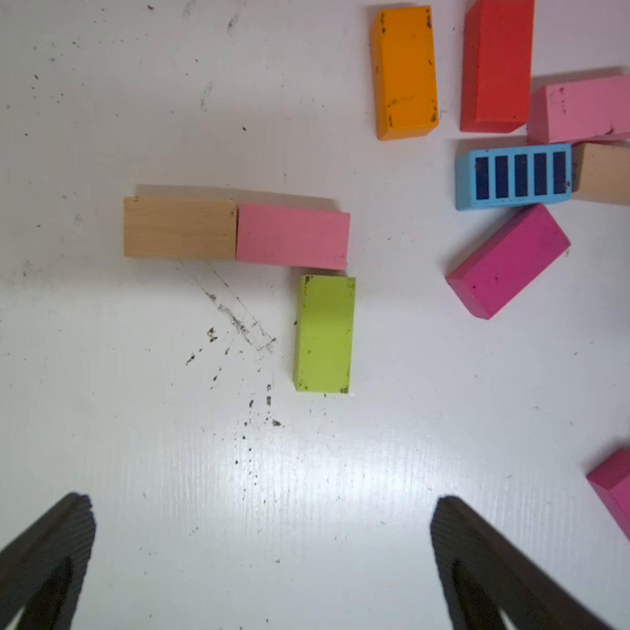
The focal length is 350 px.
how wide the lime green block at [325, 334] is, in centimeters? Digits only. 3.1
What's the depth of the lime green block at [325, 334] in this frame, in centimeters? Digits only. 18.9
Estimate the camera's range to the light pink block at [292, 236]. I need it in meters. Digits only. 0.185
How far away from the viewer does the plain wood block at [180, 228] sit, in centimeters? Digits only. 18.4
